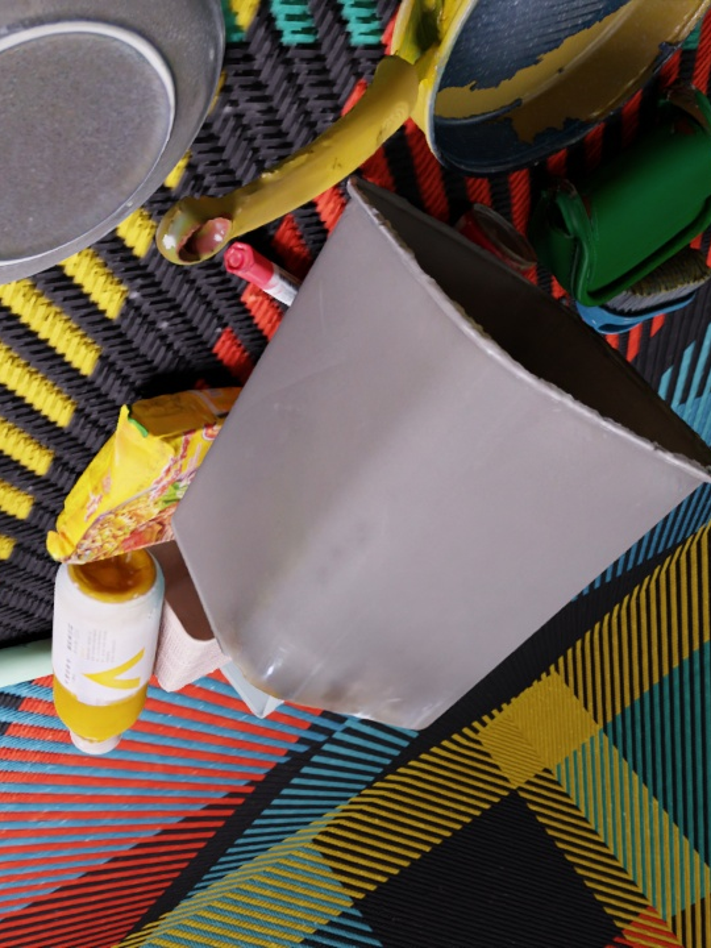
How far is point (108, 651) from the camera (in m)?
0.784
